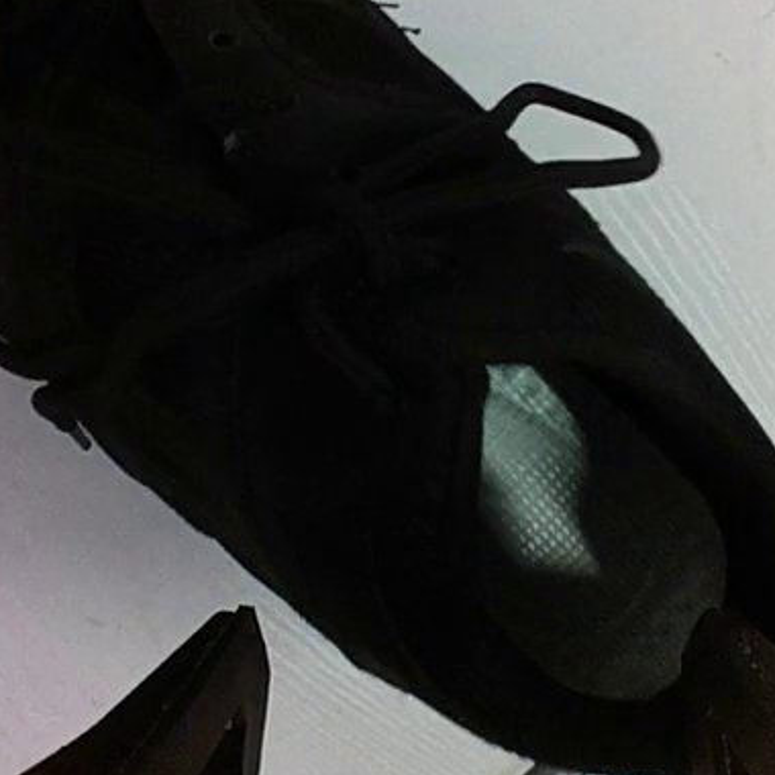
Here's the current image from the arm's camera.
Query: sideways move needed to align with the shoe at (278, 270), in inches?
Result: 1.0in to the left
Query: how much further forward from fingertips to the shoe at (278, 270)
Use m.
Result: 0.015m
